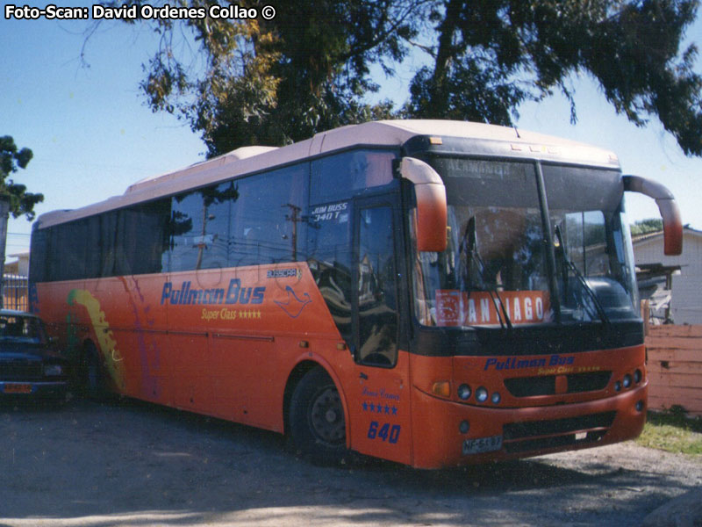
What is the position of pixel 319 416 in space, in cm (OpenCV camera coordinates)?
(-32, 159, 834)

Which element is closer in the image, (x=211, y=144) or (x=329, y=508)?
(x=329, y=508)

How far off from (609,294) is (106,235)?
28.7 ft

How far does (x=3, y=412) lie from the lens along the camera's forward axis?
12.5 m

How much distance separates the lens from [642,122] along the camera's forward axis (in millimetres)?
16438

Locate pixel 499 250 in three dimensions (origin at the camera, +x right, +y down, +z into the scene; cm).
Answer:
(133, -11, 714)

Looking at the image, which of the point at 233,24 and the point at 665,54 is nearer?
the point at 233,24

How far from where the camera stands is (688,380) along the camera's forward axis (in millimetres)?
11461

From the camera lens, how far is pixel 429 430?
6.77 m

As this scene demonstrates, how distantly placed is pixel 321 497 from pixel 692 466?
413 centimetres

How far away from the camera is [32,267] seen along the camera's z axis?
657 inches

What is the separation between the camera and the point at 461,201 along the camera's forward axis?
7.07 m

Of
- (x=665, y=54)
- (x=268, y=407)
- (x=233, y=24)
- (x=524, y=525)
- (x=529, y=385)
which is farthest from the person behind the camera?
(x=665, y=54)

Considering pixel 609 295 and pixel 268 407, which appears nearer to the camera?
pixel 609 295

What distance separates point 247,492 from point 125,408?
6.75 m

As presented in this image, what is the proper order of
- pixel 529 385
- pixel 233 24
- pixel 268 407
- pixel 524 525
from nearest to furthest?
pixel 524 525 < pixel 529 385 < pixel 268 407 < pixel 233 24

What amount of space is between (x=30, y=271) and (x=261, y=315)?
9268mm

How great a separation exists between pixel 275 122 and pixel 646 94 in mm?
7602

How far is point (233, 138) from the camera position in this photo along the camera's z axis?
55.5 ft

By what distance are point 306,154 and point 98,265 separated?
20.7 ft

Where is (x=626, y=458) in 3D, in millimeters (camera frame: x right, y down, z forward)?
(3032, 2152, 8828)

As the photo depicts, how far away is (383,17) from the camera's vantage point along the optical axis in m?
18.2

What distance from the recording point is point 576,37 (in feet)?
53.6
